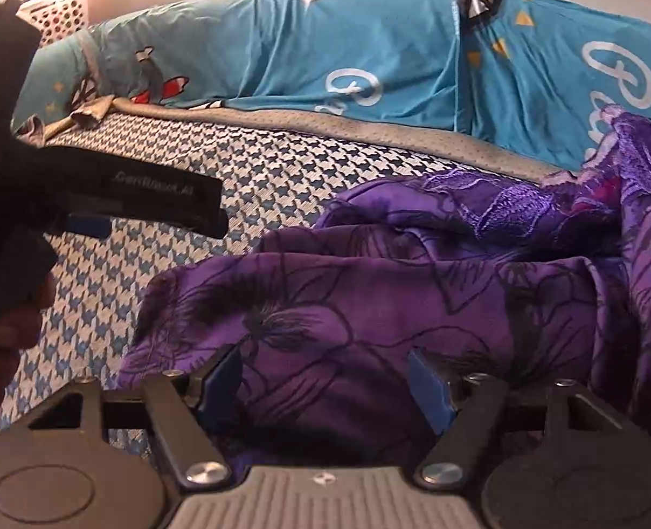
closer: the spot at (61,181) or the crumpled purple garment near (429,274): the spot at (61,181)
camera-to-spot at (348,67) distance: 16.8 inches
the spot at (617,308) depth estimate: 6.4 inches
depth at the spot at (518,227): 8.8 inches
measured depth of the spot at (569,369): 6.7 inches
